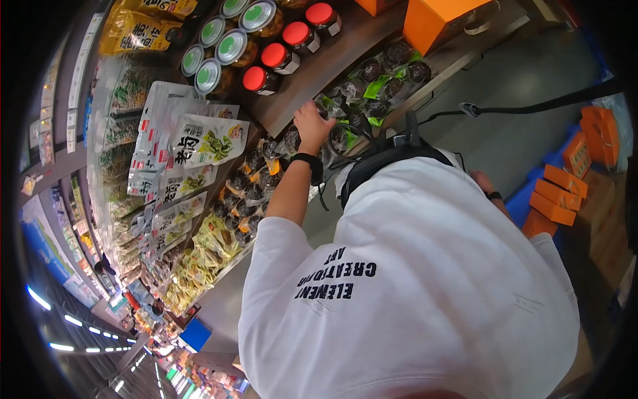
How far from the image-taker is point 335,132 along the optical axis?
0.605 m

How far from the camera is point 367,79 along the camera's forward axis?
1.789 feet

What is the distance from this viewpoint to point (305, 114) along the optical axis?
1.676 feet

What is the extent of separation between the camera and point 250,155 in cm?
70.9

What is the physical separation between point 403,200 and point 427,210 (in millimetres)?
38

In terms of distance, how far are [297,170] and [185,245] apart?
3.312 feet

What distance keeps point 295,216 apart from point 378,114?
0.413 m

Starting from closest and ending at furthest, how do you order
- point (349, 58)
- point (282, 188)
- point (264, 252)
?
point (264, 252)
point (282, 188)
point (349, 58)

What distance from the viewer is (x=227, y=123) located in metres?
0.506

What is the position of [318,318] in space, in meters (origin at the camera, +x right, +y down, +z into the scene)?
(-0.011, 0.108, 0.171)

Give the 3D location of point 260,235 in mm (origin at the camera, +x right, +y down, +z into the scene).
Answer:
(-121, 55, 336)

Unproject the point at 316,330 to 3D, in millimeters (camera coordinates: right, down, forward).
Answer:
(-13, 117, 162)

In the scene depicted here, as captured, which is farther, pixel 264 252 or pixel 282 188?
pixel 282 188

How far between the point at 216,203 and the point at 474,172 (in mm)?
1019

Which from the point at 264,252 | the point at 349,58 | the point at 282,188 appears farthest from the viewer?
the point at 349,58

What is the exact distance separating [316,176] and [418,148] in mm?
277

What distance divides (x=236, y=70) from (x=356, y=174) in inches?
17.78

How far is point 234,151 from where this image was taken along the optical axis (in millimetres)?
595

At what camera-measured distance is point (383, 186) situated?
0.312m

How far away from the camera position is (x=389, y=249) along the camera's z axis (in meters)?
0.201

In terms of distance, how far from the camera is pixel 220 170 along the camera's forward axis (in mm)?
692

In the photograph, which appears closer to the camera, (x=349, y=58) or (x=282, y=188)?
(x=282, y=188)
